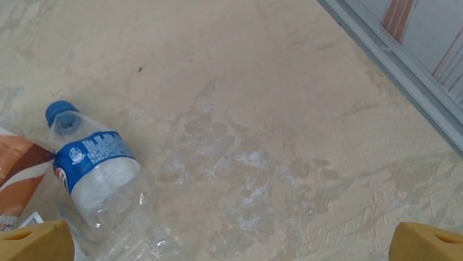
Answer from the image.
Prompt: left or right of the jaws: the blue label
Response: left

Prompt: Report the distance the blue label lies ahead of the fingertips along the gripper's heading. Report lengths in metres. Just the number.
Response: 0.155

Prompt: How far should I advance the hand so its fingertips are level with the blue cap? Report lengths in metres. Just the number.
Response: 0.220

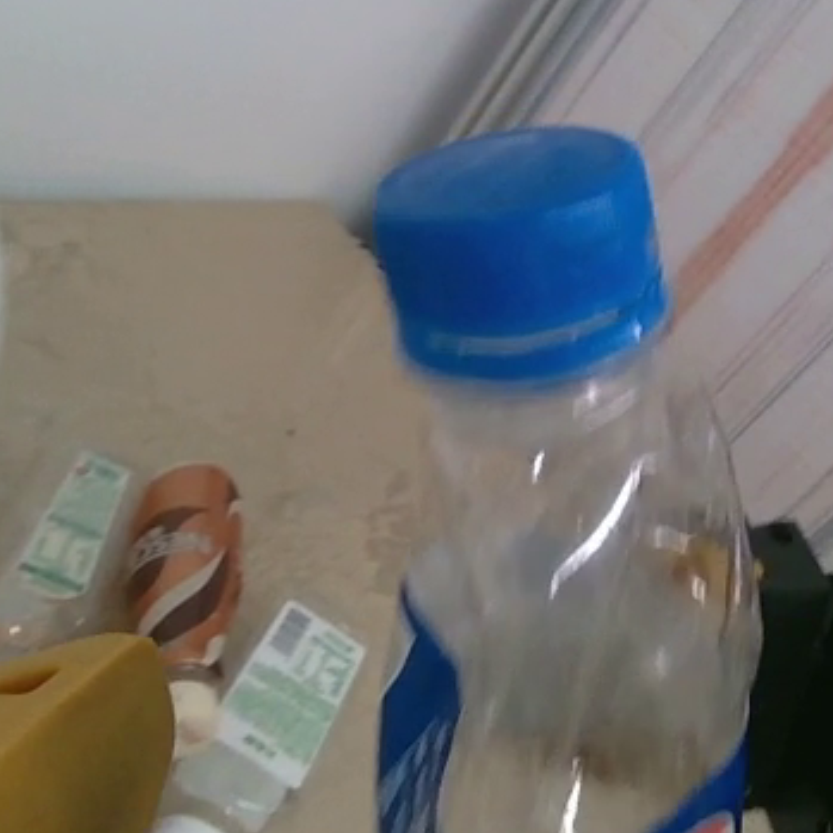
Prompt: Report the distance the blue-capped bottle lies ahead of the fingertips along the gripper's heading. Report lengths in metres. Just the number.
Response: 0.006

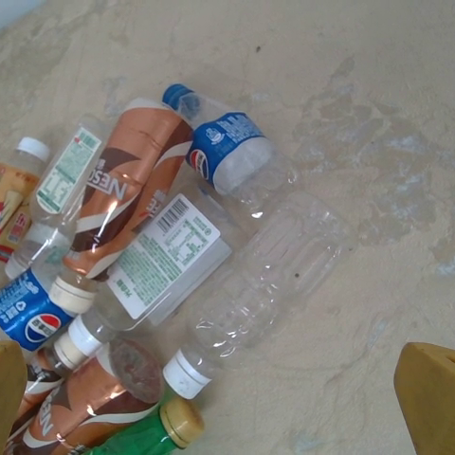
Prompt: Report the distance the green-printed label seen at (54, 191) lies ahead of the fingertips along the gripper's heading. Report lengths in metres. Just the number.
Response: 0.225

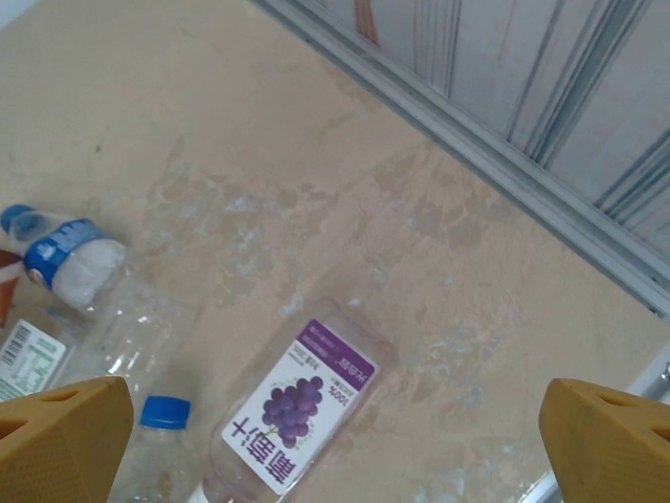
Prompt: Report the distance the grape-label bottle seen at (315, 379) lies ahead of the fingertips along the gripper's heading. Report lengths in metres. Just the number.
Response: 0.124

